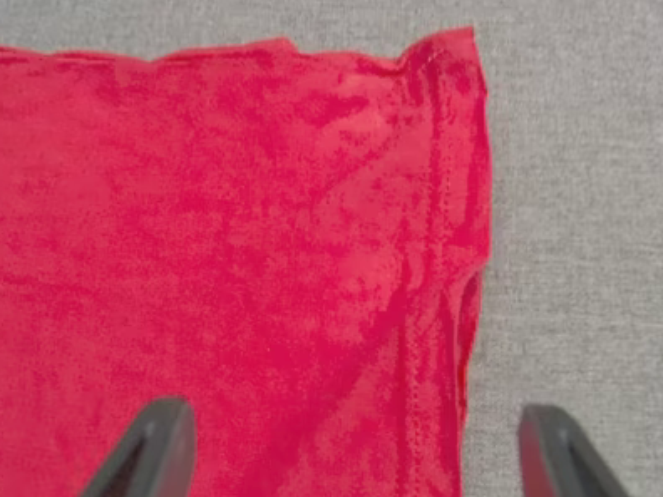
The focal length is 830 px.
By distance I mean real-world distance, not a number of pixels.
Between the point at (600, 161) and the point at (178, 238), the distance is 129 millimetres.
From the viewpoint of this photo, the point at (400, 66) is 268 millimetres away.
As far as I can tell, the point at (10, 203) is 248 millimetres from the camera.
